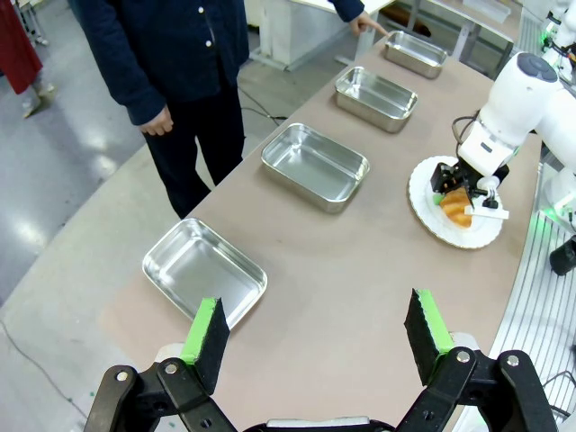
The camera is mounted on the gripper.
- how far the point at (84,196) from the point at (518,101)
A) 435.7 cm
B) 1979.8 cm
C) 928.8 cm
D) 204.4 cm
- D)
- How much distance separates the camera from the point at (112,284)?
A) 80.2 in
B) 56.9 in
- B)
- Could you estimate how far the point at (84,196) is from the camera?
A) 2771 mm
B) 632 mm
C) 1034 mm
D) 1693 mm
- D)
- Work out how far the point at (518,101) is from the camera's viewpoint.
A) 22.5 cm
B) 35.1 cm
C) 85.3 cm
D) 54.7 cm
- B)
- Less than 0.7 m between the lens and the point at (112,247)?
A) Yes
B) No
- B)
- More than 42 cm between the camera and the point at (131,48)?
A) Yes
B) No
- A)
